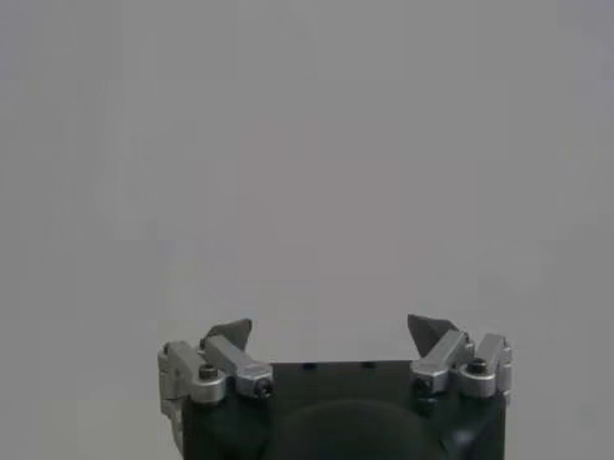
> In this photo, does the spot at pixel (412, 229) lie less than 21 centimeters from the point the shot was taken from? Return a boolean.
false
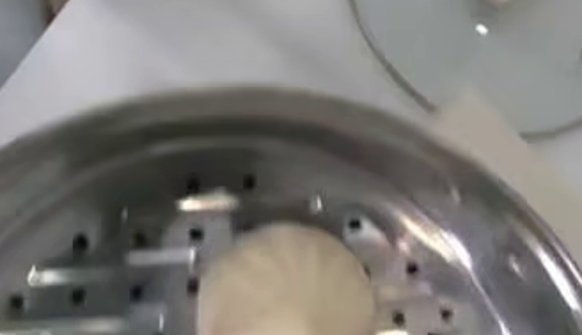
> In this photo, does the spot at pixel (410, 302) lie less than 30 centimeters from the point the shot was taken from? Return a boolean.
true
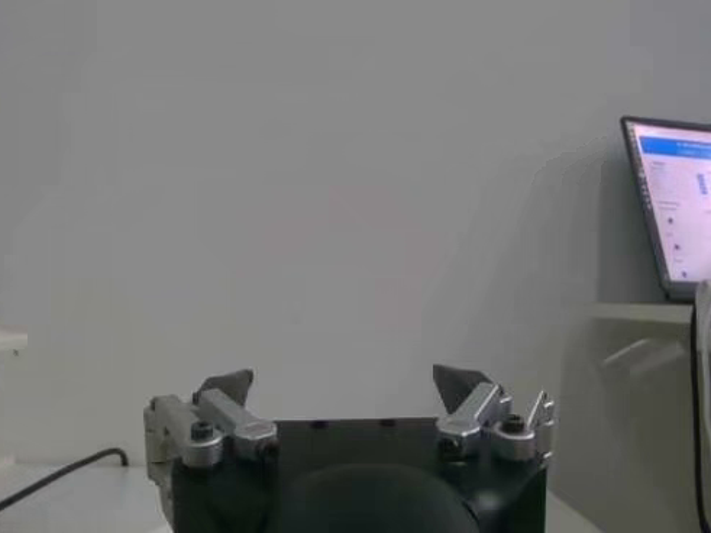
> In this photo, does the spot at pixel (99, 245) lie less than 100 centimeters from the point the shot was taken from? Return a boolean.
true
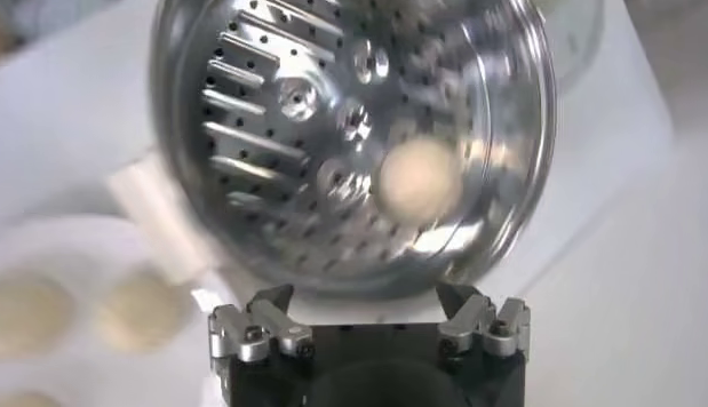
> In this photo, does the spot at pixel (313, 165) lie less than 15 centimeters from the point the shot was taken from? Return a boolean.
false
